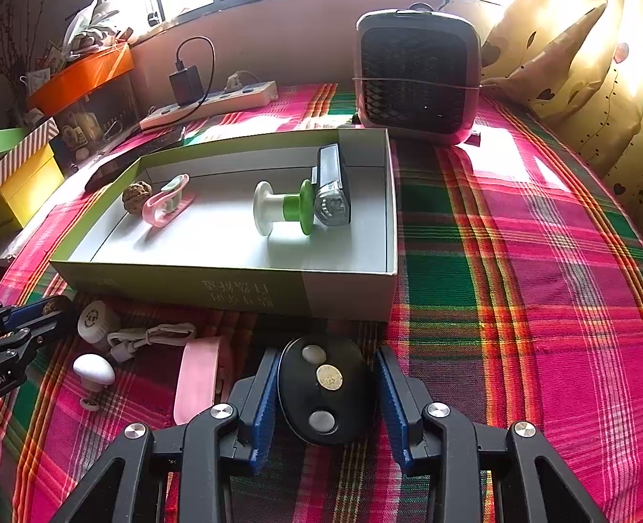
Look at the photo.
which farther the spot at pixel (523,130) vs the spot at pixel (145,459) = spot at pixel (523,130)
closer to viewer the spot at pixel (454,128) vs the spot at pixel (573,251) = spot at pixel (573,251)
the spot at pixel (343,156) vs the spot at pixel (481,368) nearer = spot at pixel (481,368)
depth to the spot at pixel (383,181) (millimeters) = 216
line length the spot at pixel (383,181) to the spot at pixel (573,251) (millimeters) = 155
